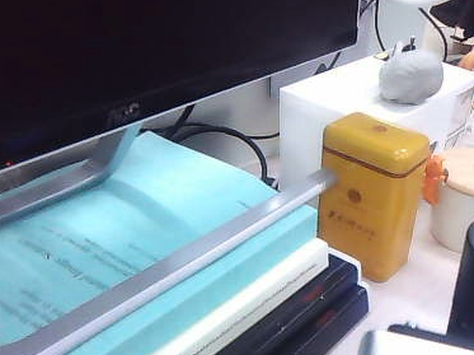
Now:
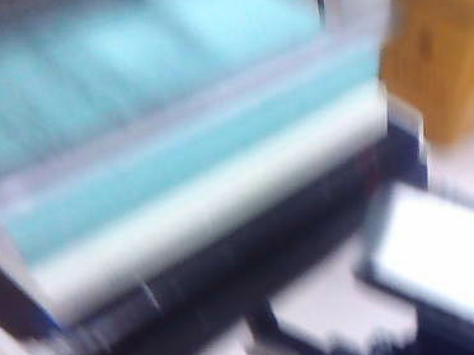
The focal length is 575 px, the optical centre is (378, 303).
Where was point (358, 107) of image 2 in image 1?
[305, 262]
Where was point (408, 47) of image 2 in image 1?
[341, 204]
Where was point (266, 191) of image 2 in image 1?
[231, 337]
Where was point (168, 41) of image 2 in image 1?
[140, 222]
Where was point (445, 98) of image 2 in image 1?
[376, 241]
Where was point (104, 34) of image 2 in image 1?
[85, 222]
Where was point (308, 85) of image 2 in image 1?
[261, 247]
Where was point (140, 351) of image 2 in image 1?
out of view
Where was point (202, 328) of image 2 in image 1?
out of view
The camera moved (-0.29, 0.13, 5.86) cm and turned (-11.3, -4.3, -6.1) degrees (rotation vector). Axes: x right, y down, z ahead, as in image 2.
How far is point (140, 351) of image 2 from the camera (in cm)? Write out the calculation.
In image 1: out of view, so can't triangulate
Depth by eye ≈ 28.6 cm
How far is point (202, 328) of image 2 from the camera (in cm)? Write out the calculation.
In image 1: out of view, so can't triangulate
Depth by eye ≈ 30.8 cm
